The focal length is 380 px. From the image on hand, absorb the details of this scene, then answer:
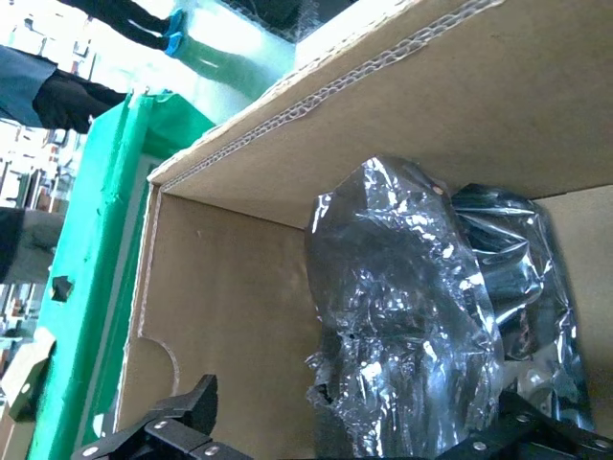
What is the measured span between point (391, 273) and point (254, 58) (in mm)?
2109

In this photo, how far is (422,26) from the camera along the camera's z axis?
100 mm

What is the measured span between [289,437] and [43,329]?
1.215m

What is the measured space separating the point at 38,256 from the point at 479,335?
233.6 cm

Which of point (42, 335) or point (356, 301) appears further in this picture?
point (42, 335)

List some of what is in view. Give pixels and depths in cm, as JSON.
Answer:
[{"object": "packaging", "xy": [412, 317], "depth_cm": 17.8}]

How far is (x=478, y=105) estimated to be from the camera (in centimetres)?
12.7

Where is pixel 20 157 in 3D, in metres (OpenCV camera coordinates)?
(-3.728, -0.927, 4.875)

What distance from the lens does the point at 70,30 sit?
15.892ft

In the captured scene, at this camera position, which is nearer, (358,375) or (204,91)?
(358,375)

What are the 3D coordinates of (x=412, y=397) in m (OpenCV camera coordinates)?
(0.051, 0.080, 0.176)

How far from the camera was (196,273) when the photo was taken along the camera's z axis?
0.765ft

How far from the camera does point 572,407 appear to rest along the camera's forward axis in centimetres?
17.1

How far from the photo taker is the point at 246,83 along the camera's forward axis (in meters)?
2.041

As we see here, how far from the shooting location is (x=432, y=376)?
0.168 meters

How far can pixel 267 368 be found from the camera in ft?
0.837

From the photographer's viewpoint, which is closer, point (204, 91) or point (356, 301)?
point (356, 301)

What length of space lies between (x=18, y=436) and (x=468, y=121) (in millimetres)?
1324
